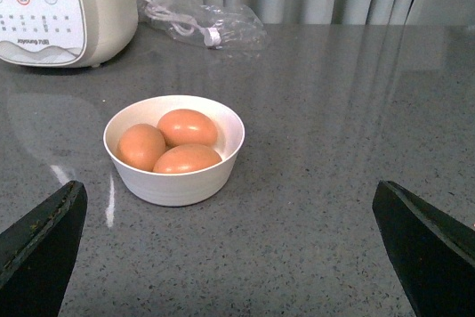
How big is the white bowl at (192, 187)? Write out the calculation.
Actual size ≈ 11.1 cm
Endpoints: (107, 150), (237, 150)
Size in the image = 237 − 107 = 130 px
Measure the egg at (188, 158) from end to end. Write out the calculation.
Actual size ≈ 5.0 cm
Endpoints: (158, 158), (221, 158)
Size in the image = 221 − 158 = 63 px
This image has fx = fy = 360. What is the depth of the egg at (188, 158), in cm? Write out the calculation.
Depth = focal length × actual size ÷ size in the image = 360 × 5.0 ÷ 63 = 28.6 cm
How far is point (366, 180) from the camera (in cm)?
31.6
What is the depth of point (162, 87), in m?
0.48
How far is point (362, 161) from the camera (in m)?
0.34
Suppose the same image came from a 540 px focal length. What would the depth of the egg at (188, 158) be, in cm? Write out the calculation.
Depth = focal length × actual size ÷ size in the image = 540 × 5.0 ÷ 63 = 42.9 cm
